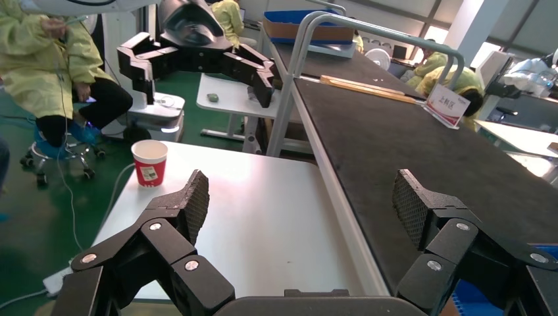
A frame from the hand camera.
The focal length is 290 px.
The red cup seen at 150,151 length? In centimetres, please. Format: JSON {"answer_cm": 11.3}
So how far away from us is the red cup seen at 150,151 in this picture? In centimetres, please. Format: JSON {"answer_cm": 65.6}
